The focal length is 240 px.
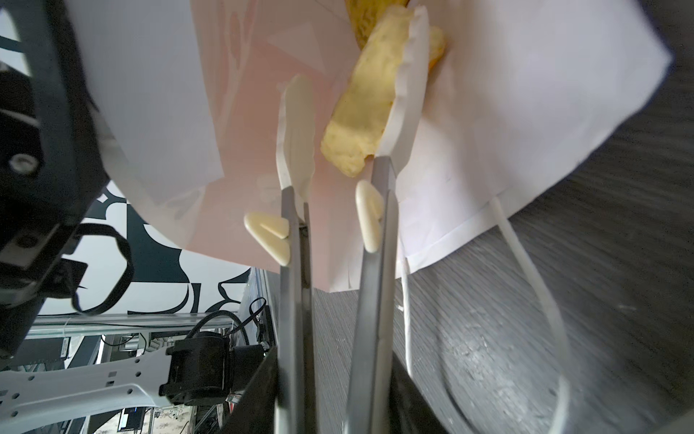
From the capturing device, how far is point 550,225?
107 millimetres

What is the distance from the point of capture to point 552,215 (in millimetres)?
107

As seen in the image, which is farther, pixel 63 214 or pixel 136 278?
pixel 136 278

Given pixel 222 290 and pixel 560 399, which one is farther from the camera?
pixel 222 290

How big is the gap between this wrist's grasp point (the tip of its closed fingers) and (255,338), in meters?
0.448

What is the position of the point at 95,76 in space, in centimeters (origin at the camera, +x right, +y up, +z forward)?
(-7.9, 4.5, 8.1)

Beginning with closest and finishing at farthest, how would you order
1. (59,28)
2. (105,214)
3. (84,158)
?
(59,28) < (84,158) < (105,214)

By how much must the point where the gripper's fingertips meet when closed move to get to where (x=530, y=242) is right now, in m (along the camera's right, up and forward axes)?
(0.094, 0.040, 0.019)

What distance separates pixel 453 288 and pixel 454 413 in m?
0.064

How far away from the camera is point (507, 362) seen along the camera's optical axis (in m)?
0.117

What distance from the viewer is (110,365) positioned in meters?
0.327

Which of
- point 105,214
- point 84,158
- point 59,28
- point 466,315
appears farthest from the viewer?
point 105,214

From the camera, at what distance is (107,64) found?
80 millimetres

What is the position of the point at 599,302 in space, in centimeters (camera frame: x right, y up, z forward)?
(10.2, -3.0, 9.2)

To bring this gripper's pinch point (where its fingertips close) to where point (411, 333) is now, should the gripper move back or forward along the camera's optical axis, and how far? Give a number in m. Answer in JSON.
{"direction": "forward", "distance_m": 0.075}

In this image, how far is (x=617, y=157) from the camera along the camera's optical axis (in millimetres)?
91

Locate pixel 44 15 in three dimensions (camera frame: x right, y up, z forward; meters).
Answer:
(-0.080, 0.054, 0.068)

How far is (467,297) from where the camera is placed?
0.138m

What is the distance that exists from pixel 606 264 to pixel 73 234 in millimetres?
227

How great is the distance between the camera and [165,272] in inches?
24.49

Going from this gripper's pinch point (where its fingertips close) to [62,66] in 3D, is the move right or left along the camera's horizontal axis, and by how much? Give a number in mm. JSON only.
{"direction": "left", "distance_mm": 83}

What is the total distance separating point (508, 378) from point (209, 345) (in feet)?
1.253

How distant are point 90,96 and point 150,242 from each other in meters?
0.604

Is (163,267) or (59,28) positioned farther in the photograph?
(163,267)

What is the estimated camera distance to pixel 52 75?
7.5 centimetres
